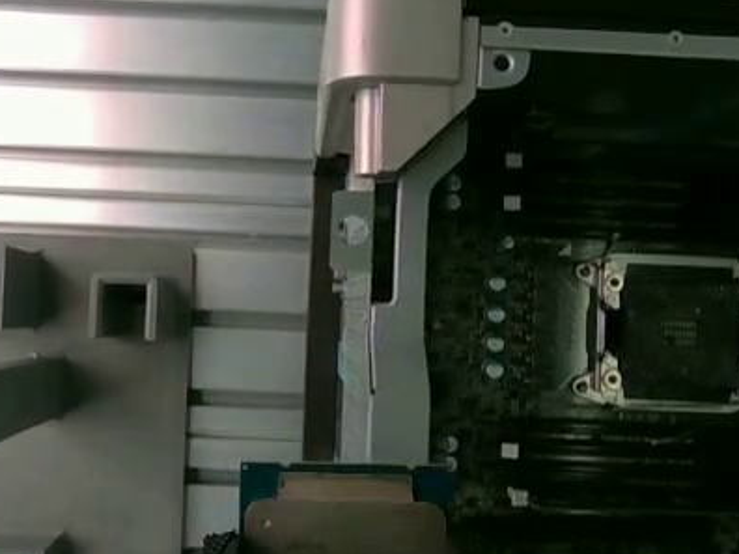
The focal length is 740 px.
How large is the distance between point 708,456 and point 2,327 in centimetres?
33.6

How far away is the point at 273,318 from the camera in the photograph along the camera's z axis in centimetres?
37.4

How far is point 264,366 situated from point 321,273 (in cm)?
5.8

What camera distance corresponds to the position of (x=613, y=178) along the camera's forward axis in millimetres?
372

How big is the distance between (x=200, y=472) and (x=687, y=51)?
0.922 feet

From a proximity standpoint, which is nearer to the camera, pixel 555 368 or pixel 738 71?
pixel 738 71

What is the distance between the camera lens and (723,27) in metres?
0.222

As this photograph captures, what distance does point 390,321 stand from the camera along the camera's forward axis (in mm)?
223

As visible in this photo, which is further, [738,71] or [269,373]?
[269,373]

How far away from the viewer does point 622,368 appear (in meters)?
0.368

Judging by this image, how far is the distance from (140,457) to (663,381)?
25.7 centimetres

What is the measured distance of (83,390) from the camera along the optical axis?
1.169 ft

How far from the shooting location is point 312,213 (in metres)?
0.363

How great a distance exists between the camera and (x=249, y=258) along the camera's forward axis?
14.72 inches

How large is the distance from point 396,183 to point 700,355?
22.0 centimetres

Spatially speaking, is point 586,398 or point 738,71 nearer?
point 738,71

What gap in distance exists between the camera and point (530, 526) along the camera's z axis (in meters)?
0.362

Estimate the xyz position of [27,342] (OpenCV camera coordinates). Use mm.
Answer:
(-170, 33, 354)

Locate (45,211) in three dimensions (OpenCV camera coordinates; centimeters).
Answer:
(-16.5, -3.3, 36.4)

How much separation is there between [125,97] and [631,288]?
26.9 cm

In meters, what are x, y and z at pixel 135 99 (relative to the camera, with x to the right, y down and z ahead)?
(-0.121, -0.091, 0.371)
